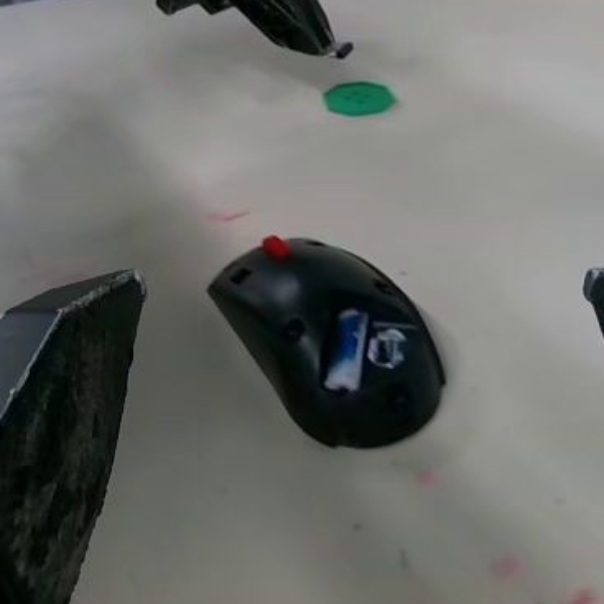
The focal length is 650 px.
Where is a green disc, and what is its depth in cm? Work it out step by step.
Position in the image: (353, 99)
Opposite edges: (325, 99), (394, 99)
Size in the image = 394 − 325 = 69 px
True size ≈ 4.6 cm
Depth = focal length × true size / size in the image = 650 × 4.6 / 69 = 43.3 cm
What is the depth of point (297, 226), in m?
0.325
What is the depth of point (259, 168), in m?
0.373
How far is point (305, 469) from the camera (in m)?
0.215
